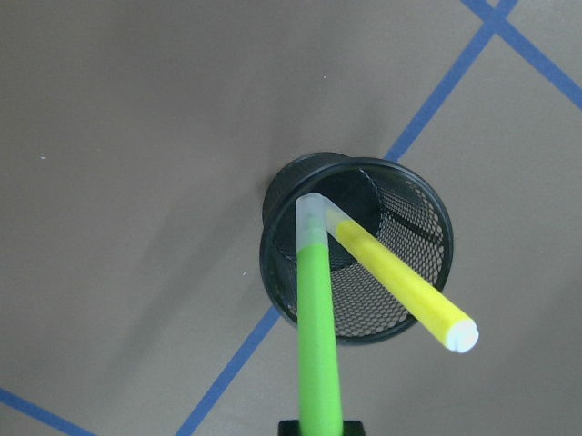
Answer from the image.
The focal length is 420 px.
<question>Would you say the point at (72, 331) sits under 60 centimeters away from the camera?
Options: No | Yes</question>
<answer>Yes</answer>
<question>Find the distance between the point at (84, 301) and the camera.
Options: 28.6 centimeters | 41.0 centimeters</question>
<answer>28.6 centimeters</answer>
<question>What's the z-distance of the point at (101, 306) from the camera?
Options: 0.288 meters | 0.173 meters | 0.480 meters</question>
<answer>0.288 meters</answer>
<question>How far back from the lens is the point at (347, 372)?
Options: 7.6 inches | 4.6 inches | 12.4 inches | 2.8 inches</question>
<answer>12.4 inches</answer>
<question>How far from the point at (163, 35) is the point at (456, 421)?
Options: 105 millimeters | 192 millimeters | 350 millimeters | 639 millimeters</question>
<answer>350 millimeters</answer>
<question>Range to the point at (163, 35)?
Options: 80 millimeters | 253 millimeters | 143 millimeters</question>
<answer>253 millimeters</answer>
